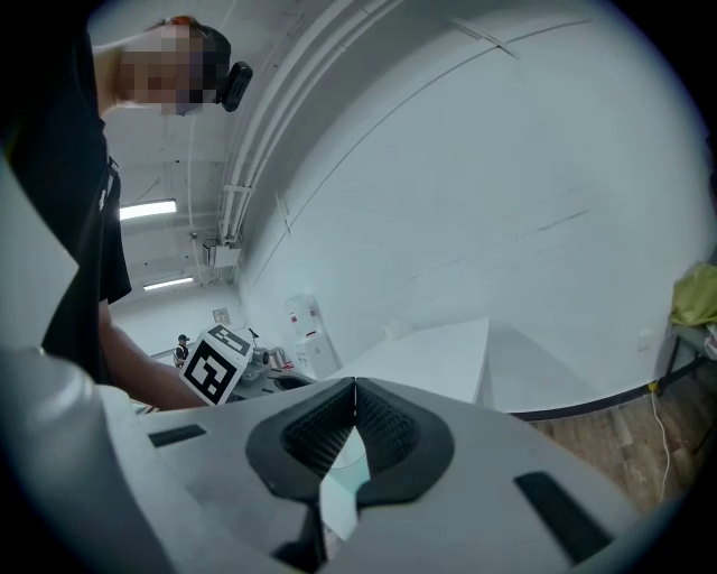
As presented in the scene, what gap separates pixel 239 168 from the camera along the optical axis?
1228 millimetres

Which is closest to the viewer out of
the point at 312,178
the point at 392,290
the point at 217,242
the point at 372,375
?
the point at 372,375

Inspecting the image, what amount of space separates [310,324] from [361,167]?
56.14 inches

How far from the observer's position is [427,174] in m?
0.777

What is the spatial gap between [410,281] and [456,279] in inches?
10.44

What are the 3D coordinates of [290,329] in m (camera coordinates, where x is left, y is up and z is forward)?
(0.948, -0.564, 2.227)

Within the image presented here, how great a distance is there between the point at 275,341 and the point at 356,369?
266.3cm

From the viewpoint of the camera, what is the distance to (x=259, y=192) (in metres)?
2.147

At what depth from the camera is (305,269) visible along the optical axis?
5.503 feet

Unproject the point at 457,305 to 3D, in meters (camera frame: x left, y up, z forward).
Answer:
(-0.524, -0.090, 0.822)

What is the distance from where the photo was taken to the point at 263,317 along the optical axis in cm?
293.0

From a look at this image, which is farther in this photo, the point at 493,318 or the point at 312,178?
the point at 312,178

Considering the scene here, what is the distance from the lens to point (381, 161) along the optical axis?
0.923 meters

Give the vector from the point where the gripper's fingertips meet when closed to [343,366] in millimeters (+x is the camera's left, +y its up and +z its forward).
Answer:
(147, -716, 1482)

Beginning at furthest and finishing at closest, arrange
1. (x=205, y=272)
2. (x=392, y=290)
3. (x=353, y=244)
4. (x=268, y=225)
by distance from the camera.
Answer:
(x=205, y=272) → (x=268, y=225) → (x=353, y=244) → (x=392, y=290)

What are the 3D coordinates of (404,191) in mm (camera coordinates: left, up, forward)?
(-266, 564, 882)

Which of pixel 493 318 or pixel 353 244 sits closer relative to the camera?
pixel 493 318

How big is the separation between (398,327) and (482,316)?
0.451 meters

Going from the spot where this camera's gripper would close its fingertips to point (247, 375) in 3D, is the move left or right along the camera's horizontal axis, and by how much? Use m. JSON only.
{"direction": "left", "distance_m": 0.124}

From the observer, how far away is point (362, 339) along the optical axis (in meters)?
1.345

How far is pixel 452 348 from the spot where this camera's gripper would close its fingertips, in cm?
60.6

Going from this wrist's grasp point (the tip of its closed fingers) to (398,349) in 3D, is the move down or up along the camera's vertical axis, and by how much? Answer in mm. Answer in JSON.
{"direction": "down", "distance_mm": 236}

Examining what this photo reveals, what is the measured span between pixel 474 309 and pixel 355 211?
0.970 m

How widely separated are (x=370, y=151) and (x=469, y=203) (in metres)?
0.734

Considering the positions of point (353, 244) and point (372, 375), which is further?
point (353, 244)

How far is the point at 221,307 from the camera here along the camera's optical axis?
12.630ft

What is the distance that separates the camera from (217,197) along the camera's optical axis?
2.071 meters
